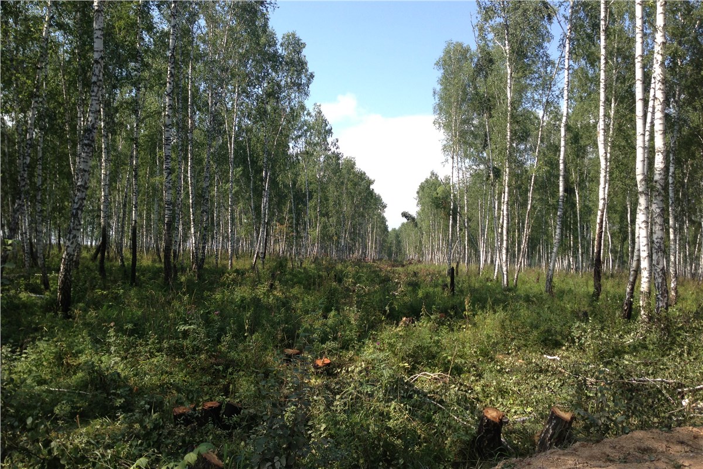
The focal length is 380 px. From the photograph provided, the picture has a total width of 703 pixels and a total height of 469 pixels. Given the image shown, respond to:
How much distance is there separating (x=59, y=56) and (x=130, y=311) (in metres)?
11.3

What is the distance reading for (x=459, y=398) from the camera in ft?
19.2

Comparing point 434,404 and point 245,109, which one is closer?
point 434,404

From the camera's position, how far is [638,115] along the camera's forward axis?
29.0 ft

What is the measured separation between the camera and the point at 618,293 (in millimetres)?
13445

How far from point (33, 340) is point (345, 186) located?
35706 mm

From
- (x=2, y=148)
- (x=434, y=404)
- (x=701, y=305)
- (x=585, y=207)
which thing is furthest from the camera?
(x=585, y=207)

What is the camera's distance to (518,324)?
923cm

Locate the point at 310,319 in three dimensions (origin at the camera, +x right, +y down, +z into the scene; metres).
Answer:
(-1.02, 2.09, 9.43)

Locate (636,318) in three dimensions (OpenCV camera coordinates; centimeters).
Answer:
(660, 195, 886)

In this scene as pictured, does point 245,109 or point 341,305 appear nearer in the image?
point 341,305

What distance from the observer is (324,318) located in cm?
1010

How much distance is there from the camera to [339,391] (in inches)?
236

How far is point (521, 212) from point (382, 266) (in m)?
14.3

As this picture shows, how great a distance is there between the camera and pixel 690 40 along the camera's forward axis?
49.8 feet

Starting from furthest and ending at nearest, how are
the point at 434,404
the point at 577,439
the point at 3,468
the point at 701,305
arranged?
the point at 701,305 → the point at 434,404 → the point at 577,439 → the point at 3,468

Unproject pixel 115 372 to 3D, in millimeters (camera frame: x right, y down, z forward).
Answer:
(-3229, 1885, 5223)

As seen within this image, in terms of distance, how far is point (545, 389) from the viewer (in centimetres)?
583

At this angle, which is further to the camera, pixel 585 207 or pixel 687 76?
pixel 585 207

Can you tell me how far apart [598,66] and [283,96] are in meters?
15.8

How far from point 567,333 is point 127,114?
20.9 metres

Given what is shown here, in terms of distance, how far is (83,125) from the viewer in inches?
563

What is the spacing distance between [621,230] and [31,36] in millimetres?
36308
